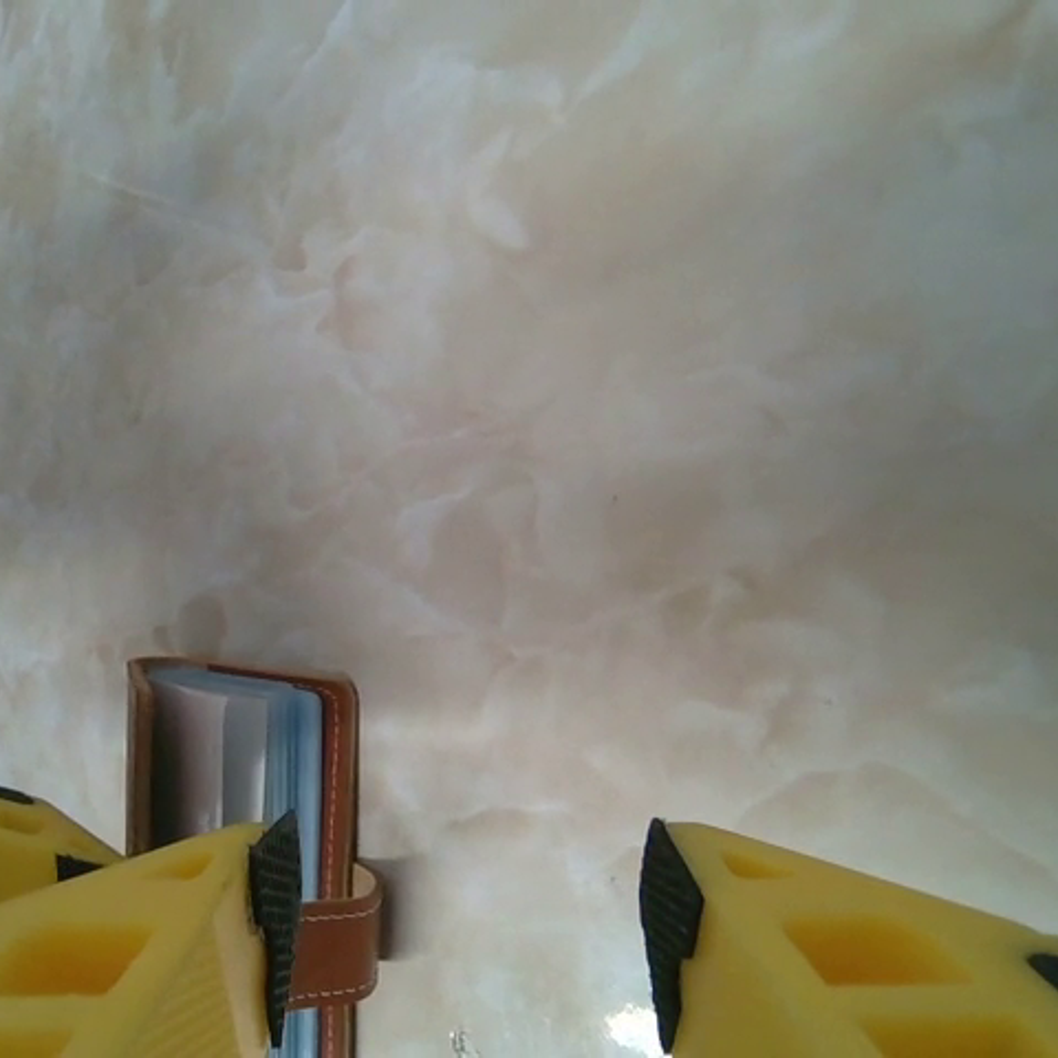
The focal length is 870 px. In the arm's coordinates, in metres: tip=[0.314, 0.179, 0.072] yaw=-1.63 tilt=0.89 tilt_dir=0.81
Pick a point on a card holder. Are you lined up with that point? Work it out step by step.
Card holder: at (338, 942)
Going straight down, the gripper lands at: (731, 779)
Error right in the image ≈ -0.075 m
Error up in the image ≈ -0.039 m
Image right, in the arm's axes = (cos(yaw), sin(yaw)) = (cos(-1.63), sin(-1.63)) = (-0.059, -0.998)
Image up, in the arm's axes = (-sin(yaw), cos(yaw)) = (0.998, -0.059)
Move = error right × image right + error up × image up = -0.075 × (-0.059, -0.998) + (-0.039) × (0.998, -0.059) = (-0.034, 0.077) m
Target = tip + move = (0.314, 0.179) + (-0.034, 0.077) = (0.280, 0.256) m
Length of the move = √((-0.034)² + 0.077²) = 0.084 m
Lined up (within 0.02 m)? 0.084 ≥ 0.02, so no
